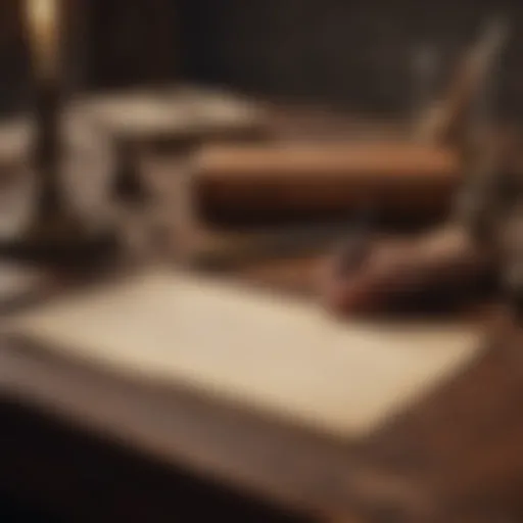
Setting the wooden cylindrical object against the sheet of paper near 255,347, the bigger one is the sheet of paper.
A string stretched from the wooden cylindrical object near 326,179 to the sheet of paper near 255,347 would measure 1.0 feet.
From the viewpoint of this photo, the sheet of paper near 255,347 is 4.1 feet away.
